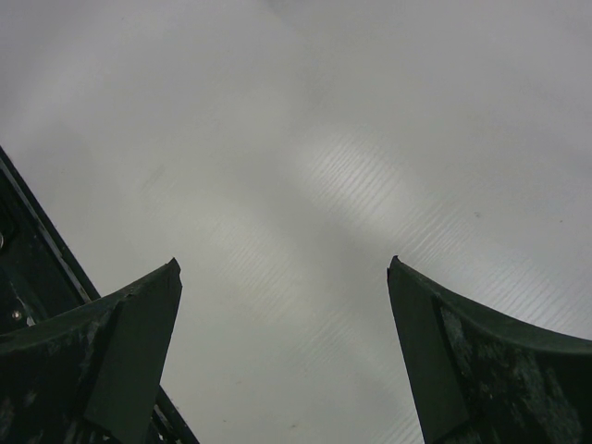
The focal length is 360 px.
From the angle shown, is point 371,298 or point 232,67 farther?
point 232,67

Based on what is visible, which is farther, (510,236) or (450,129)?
(450,129)

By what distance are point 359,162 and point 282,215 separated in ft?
0.277

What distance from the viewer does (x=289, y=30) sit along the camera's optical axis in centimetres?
36.3

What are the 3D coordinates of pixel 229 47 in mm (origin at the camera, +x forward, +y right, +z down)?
(384, -73, -188)

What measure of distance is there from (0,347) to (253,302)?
10.61 inches

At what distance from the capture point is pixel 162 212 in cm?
38.4

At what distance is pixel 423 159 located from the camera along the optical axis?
0.305m

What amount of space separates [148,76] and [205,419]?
0.372 m

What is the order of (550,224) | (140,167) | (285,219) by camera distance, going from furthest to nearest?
(140,167) → (285,219) → (550,224)

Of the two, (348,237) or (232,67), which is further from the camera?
(232,67)

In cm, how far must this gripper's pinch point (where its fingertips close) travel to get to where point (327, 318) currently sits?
17.8

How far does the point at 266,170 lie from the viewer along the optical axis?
1.149ft

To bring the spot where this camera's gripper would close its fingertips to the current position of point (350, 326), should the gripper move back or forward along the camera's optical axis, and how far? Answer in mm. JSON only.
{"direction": "forward", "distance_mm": 157}

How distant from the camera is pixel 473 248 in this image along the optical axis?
11.16 inches

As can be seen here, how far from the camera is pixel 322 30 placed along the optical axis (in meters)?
0.351

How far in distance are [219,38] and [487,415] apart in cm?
41.6

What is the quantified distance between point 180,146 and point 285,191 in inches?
5.24

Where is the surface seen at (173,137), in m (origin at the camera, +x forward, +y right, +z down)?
(0.392, -0.135, -0.094)

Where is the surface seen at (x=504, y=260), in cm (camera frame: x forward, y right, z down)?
(27.5, 15.7, 2.8)

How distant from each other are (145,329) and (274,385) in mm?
234

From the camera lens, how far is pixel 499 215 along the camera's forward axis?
0.280 m

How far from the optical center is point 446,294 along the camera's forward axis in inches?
4.20

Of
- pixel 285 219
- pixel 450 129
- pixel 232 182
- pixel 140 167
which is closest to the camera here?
pixel 450 129

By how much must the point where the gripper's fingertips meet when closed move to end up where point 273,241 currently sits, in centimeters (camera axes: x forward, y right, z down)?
(18.9, -1.7, -0.3)

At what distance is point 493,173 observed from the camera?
28.6 cm

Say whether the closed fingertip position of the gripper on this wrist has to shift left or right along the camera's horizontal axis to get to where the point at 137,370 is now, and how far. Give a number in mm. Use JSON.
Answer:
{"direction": "left", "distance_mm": 43}
